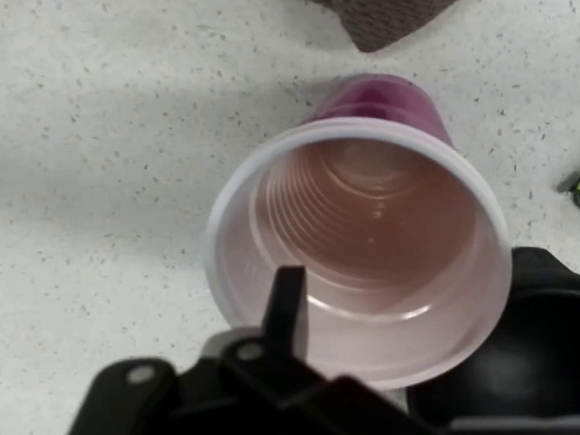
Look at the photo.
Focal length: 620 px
Question: Find the distance between point [254, 171] and the camera.
A. 0.328 m
B. 0.176 m
Answer: B. 0.176 m

Question: I wonder if the orange cup at [368, 242] is further away from the camera than point [21, 83].
A. No
B. Yes
Answer: A. No

Question: Can you tell me whether point [332, 274] or point [330, 94] is closer to the camera?
A. point [332, 274]
B. point [330, 94]
Answer: A. point [332, 274]

Question: Who is nearer to the camera, point [338, 324] or point [518, 205]?
A. point [518, 205]
B. point [338, 324]
Answer: B. point [338, 324]

Question: please estimate depth for point [319, 93]
A. 0.141 m
B. 0.294 m
Answer: B. 0.294 m

